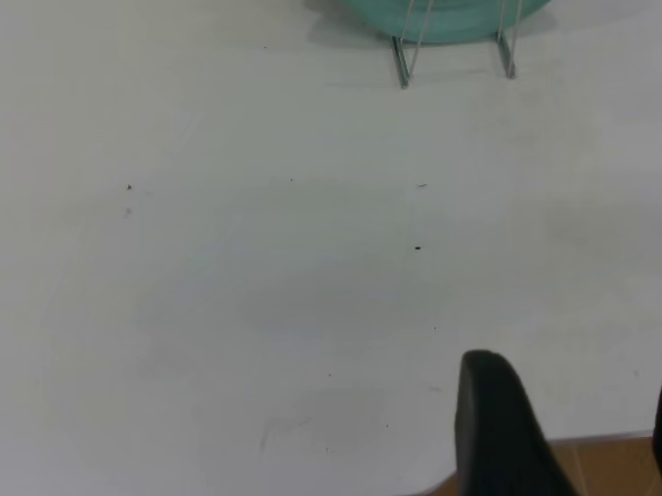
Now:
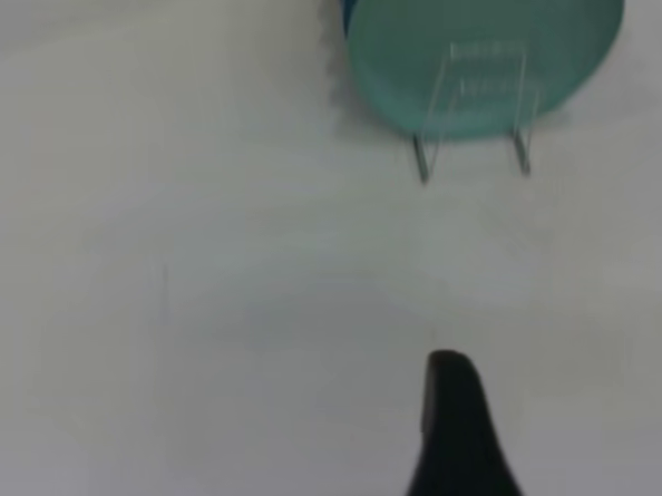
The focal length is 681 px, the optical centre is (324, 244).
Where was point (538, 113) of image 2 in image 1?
[524, 13]
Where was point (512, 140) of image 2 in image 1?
[496, 44]
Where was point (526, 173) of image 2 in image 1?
[511, 77]
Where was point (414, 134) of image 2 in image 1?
[393, 37]
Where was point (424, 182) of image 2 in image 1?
[403, 87]
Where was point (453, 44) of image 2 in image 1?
out of view
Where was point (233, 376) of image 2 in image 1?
[204, 283]
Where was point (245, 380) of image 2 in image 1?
[216, 287]
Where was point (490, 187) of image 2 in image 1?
[473, 92]
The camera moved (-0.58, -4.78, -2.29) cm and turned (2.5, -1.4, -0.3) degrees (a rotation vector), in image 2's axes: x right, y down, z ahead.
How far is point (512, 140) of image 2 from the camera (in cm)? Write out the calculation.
Same point in image 1: (496, 44)
Lens distortion: small
Without the rotation = (496, 44) rotated by (-2.5, 1.4, 0.3) degrees = (513, 76)
Shift in y = 76 - 140 = -64 px
Pixels from centre = 76 - 244 = -168 px
Depth = (focal length × move down - pixels from centre × move ahead) / shift = (681 × (-4.78) - (-168) × (-2.29)) / (-64) = (-3255.18 - 384.72) / (-64) = -3639.9 / (-64) = 56.9 cm
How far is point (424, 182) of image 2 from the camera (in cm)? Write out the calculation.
Same point in image 1: (403, 87)
Lens distortion: small
Without the rotation = (403, 87) rotated by (-2.5, 1.4, 0.3) degrees = (420, 118)
Shift in y = 118 - 182 = -64 px
Pixels from centre = 118 - 244 = -126 px
Depth = (focal length × move down - pixels from centre × move ahead) / shift = (681 × (-4.78) - (-126) × (-2.29)) / (-64) = (-3255.18 - 288.54) / (-64) = -3543.72 / (-64) = 55.4 cm
